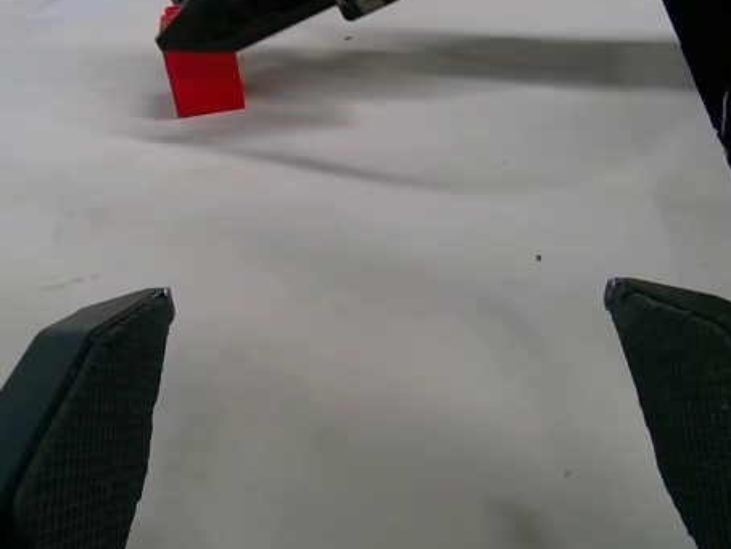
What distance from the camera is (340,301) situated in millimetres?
181

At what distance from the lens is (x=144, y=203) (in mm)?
229

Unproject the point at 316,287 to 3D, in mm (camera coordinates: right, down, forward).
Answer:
(-15, 4, 187)

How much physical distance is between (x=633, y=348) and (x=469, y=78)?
0.23m

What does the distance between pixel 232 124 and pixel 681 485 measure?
23.5 cm

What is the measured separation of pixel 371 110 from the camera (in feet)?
0.92

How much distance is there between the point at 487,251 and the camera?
198 millimetres

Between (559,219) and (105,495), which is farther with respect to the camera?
(559,219)

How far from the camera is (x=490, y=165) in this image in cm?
23.9

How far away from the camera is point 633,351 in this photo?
0.10 metres

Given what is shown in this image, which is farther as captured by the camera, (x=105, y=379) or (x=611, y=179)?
(x=611, y=179)

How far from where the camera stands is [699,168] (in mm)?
234

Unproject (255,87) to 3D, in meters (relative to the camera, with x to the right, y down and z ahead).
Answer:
(-0.054, -0.091, 0.306)

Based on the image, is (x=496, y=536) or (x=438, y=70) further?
(x=438, y=70)

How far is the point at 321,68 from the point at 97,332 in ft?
0.88

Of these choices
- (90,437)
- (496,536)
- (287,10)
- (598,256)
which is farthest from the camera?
(287,10)

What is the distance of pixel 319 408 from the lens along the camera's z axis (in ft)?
0.50

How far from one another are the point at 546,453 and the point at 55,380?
0.339 feet

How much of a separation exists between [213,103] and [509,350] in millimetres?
186

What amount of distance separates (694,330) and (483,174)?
160mm

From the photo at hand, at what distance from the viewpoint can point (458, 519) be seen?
12.7 centimetres

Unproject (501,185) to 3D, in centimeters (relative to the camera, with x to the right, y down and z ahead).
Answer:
(4.8, -3.1, 22.8)

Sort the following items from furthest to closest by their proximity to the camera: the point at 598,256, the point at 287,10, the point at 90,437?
1. the point at 287,10
2. the point at 598,256
3. the point at 90,437
